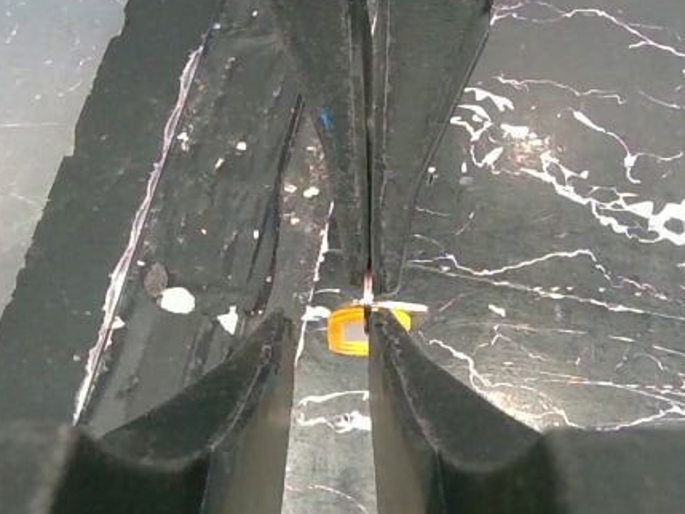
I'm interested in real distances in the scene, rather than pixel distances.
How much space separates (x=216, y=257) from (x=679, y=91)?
265mm

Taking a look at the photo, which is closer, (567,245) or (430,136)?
(430,136)

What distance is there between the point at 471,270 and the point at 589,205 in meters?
0.071

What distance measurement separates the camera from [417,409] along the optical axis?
0.087 meters

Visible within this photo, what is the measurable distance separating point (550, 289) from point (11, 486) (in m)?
0.299

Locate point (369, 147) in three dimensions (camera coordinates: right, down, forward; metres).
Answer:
(0.006, -0.023, 0.132)

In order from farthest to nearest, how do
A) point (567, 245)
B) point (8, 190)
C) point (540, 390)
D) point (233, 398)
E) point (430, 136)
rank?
point (8, 190), point (567, 245), point (540, 390), point (430, 136), point (233, 398)

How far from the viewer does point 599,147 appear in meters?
0.329

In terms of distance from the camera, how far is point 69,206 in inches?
13.03

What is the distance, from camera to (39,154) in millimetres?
342

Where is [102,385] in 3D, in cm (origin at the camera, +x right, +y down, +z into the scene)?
(-11.6, 6.2, 30.3)

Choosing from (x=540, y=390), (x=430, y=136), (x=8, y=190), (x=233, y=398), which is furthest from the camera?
(x=8, y=190)

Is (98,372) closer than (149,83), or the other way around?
(98,372)

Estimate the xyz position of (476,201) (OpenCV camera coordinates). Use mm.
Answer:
(69, -28, 323)

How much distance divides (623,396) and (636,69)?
18.0cm

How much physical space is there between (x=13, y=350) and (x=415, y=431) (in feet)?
0.944

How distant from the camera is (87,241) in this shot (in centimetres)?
32.4

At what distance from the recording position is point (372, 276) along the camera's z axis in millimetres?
150

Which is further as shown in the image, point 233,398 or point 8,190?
point 8,190

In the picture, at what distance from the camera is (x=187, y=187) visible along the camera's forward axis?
0.335m

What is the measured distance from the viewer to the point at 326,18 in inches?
4.41

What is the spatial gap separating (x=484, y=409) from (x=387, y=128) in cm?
6.1

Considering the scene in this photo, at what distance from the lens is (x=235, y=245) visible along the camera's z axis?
0.325 meters
